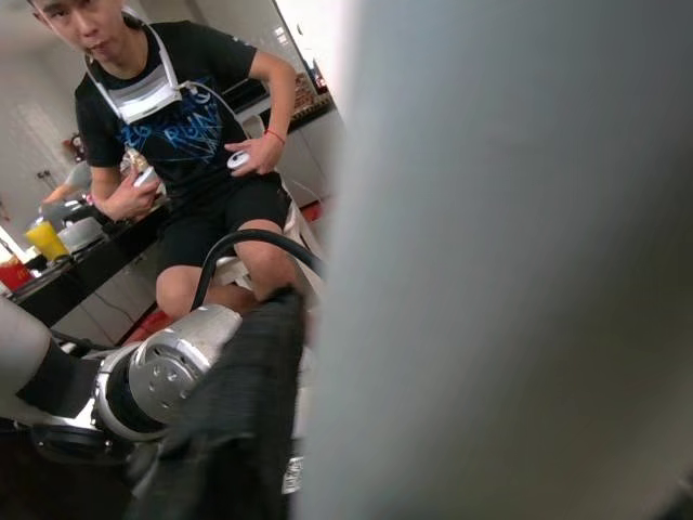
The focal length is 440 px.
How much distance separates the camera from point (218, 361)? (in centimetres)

7.8 cm

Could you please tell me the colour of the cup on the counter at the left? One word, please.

Yellow

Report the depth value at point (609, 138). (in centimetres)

7.5 cm

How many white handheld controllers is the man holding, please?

Two controllers.

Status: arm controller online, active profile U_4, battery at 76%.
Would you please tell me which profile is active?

The active profile is U_4.

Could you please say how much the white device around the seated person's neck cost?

Can't tell from the photo.

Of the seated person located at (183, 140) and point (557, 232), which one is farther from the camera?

The seated person located at (183, 140)

